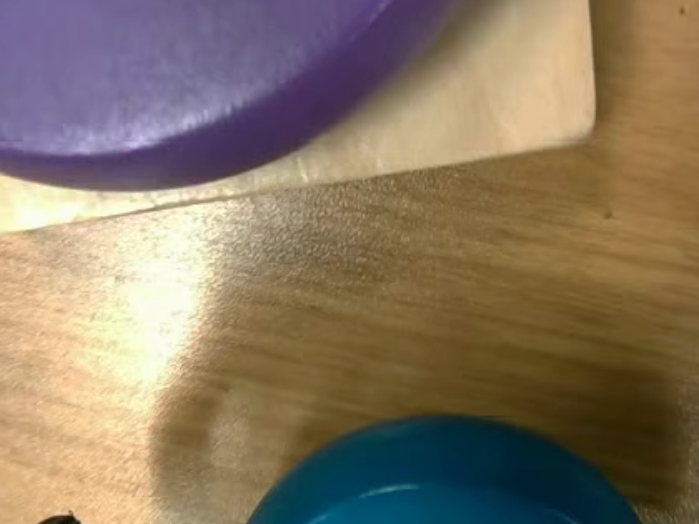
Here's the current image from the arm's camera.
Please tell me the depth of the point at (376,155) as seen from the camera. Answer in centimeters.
It's about 7.3 centimeters away.
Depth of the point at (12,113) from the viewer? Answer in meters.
About 0.059 meters from the camera.
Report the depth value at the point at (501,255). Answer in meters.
Somewhere near 0.093 meters.
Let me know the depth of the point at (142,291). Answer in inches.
4.1 inches from the camera.
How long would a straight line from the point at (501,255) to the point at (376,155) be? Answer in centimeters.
About 3.0 centimeters.
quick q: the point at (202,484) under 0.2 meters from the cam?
yes
